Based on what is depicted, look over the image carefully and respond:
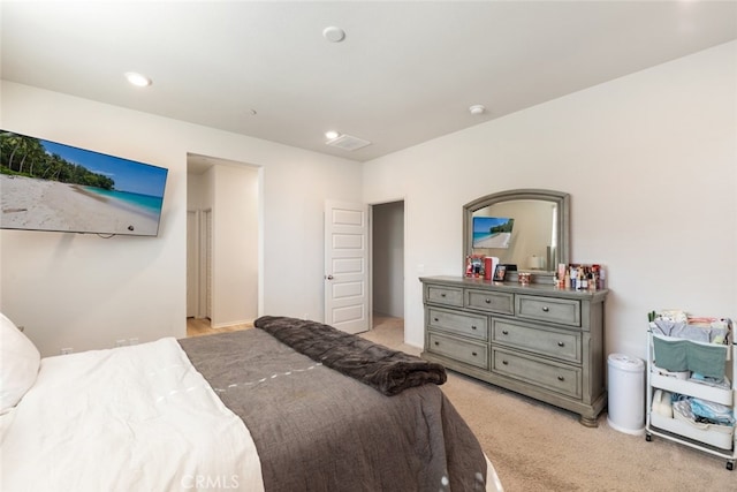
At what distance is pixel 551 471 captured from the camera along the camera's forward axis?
188 cm

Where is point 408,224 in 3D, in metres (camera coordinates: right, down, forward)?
(0.56, -0.31, 4.43)

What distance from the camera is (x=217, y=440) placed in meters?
0.99

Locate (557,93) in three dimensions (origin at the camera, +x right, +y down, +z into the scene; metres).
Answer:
(1.73, -1.39, 2.87)

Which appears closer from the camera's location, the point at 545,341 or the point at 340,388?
the point at 340,388

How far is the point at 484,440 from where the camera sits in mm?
2172

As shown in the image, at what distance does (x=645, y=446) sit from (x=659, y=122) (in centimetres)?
236

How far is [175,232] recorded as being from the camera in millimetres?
3439

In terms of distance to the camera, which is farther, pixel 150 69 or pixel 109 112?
pixel 109 112

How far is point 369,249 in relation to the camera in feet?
16.8

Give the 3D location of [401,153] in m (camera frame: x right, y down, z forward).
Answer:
(0.47, -1.33, 4.54)

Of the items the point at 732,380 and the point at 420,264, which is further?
the point at 420,264

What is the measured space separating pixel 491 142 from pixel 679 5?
1737 millimetres

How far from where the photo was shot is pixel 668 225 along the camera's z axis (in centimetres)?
239

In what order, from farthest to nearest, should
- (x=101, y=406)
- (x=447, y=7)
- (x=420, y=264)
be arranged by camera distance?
(x=420, y=264)
(x=447, y=7)
(x=101, y=406)

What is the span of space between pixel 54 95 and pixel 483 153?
166 inches

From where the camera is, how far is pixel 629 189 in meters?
2.57

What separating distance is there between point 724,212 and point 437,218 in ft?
8.09

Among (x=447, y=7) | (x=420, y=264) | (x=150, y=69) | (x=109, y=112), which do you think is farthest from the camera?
(x=420, y=264)

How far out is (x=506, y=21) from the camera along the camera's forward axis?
6.43 ft

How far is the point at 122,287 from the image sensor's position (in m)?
3.15

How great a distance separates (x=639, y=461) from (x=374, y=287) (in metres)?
4.93

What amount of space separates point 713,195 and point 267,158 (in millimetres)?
4293
